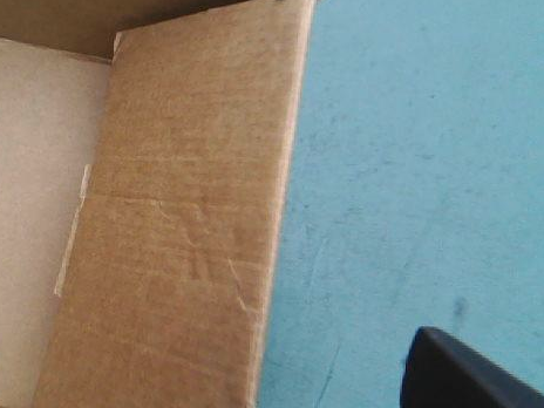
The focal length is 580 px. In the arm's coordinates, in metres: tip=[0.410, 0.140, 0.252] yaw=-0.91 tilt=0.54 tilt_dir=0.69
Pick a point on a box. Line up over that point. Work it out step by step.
Box: at (53, 144)
Going straight down, the gripper lands at: (194, 347)
Offset right in the picture ≈ -0.072 m
Offset up in the picture ≈ 0.093 m
Picture right, in the arm's axes = (cos(yaw), sin(yaw)) = (cos(-0.91), sin(-0.91)) = (0.614, -0.790)
Picture up, in the arm's axes = (-sin(yaw), cos(yaw)) = (0.790, 0.614)
Move = offset right · picture right + offset up · picture up = -0.072 · (0.614, -0.790) + 0.093 · (0.790, 0.614) = (0.029, 0.114) m
New position = tip + move = (0.410, 0.140) + (0.029, 0.114) = (0.439, 0.254) m
Distance to move = √(0.029² + 0.114²) = 0.118 m
Already lined up (within 0.02 m)? 0.118 ≥ 0.02, so no
